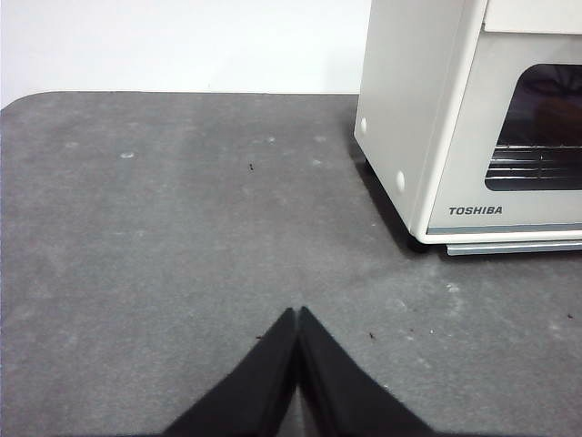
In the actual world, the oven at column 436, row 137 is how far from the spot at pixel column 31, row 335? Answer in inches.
11.5 in
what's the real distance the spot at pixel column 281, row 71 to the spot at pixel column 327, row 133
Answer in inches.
7.5 in
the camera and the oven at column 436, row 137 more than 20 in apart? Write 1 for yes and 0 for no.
0
